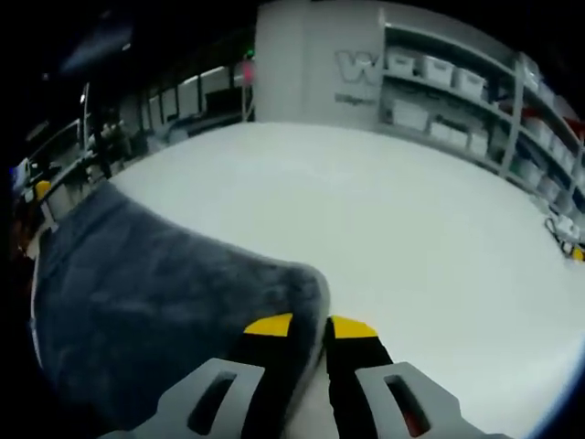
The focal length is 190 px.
Prompt: Work out how far the spot at 344,99 is from the camera's viewpoint.
Response: 1.99 metres.

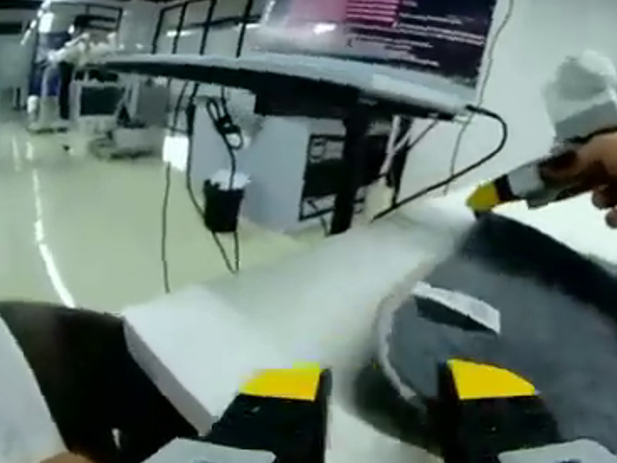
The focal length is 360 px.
Prompt: Work out how far the spot at 562,212 is from the camera's viewpoint.
Response: 0.51 metres.

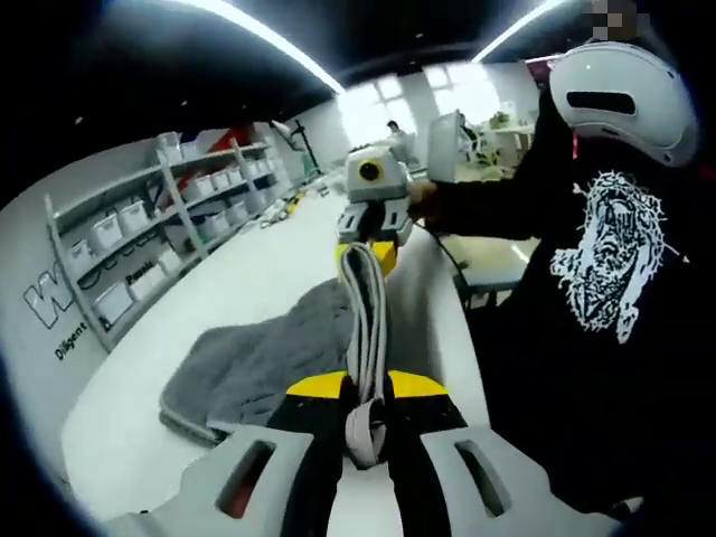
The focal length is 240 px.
Prompt: Work out how far the grey fluffy towel at 263,364 is from the camera's viewpoint.
Response: 0.24 metres.

